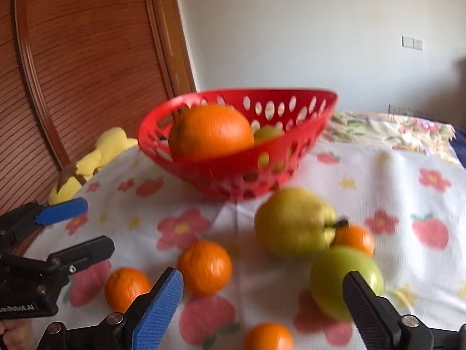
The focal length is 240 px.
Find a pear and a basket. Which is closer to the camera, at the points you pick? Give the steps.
Pear: pixel (293, 223), depth: about 17.1 cm
Basket: pixel (253, 172), depth: about 20.9 cm
Compare the depths: 17.1 < 20.9
Closer: pear
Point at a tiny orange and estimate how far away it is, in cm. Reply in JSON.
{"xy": [125, 284], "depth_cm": 16.0}
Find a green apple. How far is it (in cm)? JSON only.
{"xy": [331, 267], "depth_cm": 14.8}
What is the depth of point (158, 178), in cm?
34.7
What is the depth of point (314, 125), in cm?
18.9
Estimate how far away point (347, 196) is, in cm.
26.1
